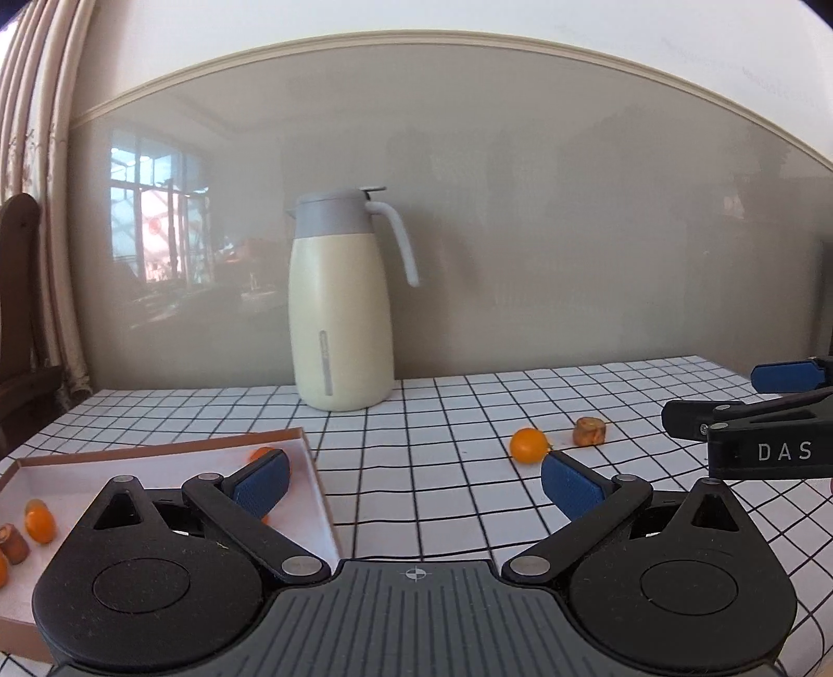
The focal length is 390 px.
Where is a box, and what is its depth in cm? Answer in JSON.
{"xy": [302, 523], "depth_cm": 27.1}
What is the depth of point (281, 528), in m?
0.263
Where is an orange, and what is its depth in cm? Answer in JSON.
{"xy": [527, 445], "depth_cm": 33.7}
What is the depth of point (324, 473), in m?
0.346
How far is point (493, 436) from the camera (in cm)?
40.2
